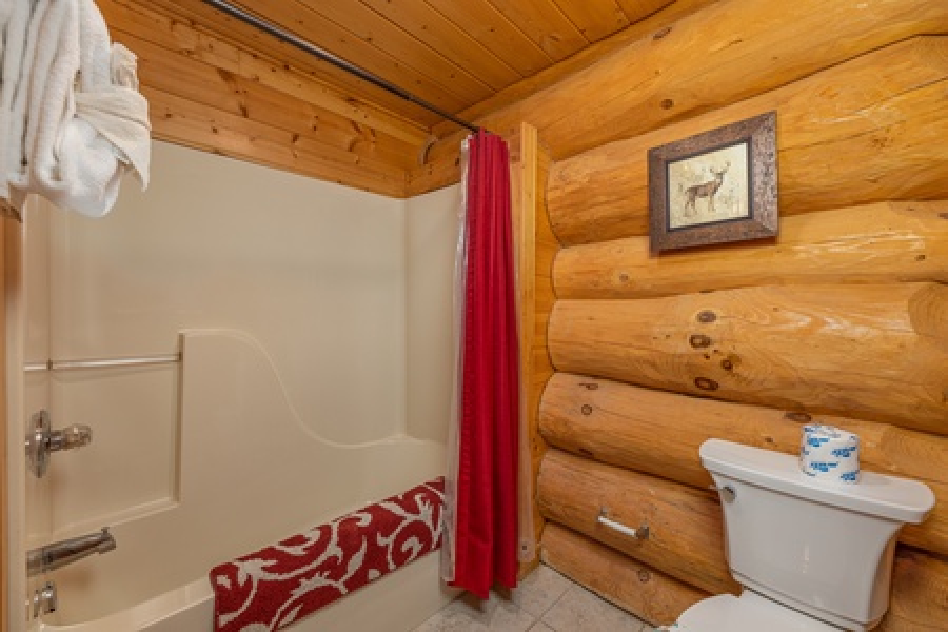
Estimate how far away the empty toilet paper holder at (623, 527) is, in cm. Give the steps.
Edges: (596, 516), (649, 535)
Actual size ~ 21.1 cm
Apparent size = sqrt((649 - 596)**2 + (535 - 516)**2) = 56 px
Focal length ~ 370 px
Depth = focal length * actual size / apparent size = 370 * 21.1 / 56 = 139.4 cm
